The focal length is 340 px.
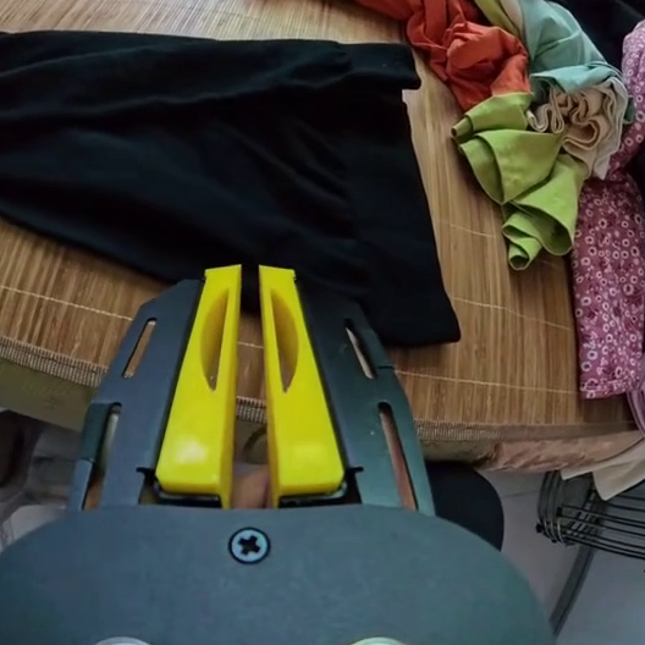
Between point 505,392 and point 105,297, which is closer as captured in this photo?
point 105,297

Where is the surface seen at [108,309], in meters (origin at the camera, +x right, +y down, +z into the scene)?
(-0.188, -0.009, 0.261)

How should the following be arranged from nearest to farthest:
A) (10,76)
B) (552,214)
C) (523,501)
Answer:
(10,76)
(552,214)
(523,501)

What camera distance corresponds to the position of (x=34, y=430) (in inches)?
28.11

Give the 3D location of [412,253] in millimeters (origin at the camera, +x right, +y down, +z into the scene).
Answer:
(98, -72, 361)

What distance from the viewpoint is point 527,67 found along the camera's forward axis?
0.432m

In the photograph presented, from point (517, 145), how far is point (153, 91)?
0.462 m

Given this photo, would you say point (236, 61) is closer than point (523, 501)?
Yes

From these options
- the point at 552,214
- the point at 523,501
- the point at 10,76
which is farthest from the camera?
the point at 523,501

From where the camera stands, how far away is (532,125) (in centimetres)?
40.0

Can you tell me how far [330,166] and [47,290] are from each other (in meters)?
0.313

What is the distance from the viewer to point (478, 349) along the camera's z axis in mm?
381

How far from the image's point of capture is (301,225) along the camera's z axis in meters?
0.325

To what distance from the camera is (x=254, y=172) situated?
31.4 cm

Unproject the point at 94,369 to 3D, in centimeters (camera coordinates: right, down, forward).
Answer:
(-19.4, 4.5, 25.0)

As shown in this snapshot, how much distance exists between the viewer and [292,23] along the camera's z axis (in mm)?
384

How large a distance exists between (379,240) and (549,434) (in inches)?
13.96

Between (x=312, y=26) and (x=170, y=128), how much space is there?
30.7cm

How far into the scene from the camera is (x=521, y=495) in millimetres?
1326

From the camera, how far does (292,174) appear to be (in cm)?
32.5

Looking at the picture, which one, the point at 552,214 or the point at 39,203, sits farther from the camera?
the point at 552,214

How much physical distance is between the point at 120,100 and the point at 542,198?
52.7 centimetres

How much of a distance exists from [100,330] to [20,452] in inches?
29.21
